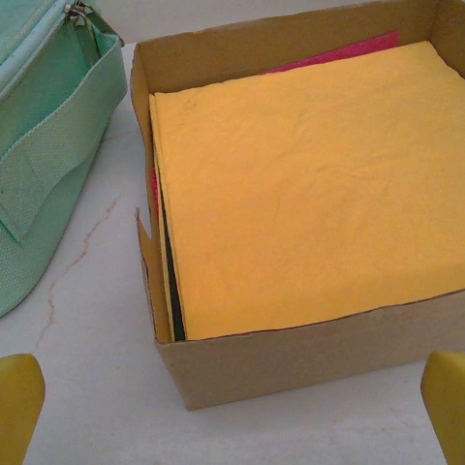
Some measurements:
1. To get the napkin box near (321, 344) out of the picture by the longest sideways route, do I slide it right or left?
left
2. A crop window starts centred on the image; to bring it closer to the napkin box near (321, 344), should it slide right or left?
right
